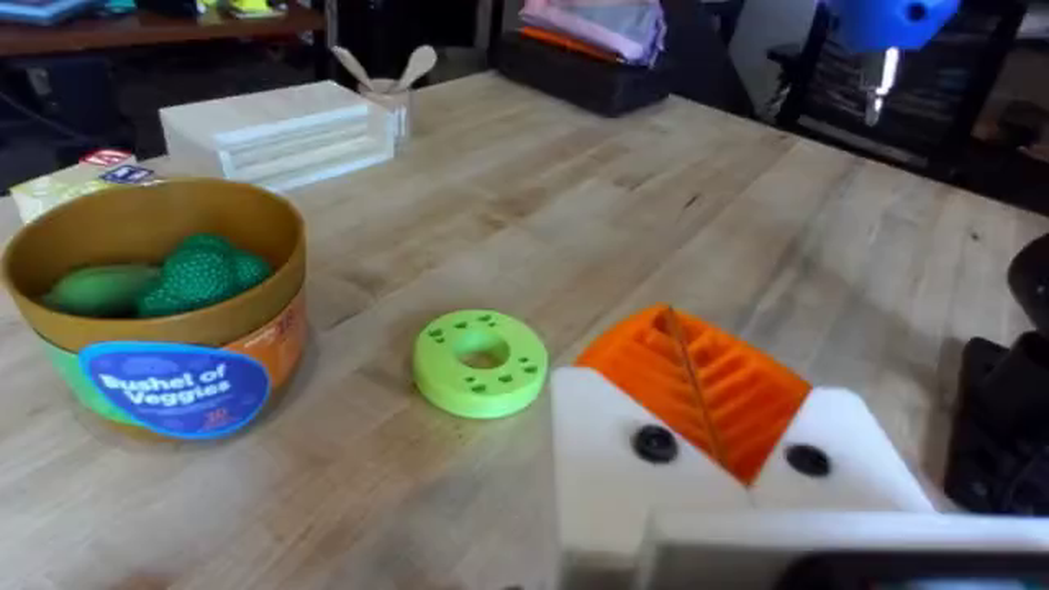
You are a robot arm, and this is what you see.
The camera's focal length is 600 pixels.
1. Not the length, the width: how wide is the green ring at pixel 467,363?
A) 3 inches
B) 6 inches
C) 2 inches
A)
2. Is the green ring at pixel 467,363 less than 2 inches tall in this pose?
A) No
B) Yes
B)
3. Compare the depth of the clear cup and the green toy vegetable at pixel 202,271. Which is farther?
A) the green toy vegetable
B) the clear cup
B)
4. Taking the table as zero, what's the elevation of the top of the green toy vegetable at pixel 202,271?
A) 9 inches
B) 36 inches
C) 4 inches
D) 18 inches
C)
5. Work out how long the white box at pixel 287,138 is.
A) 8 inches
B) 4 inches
A)
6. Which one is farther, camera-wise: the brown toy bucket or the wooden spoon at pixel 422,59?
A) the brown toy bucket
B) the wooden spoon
B)
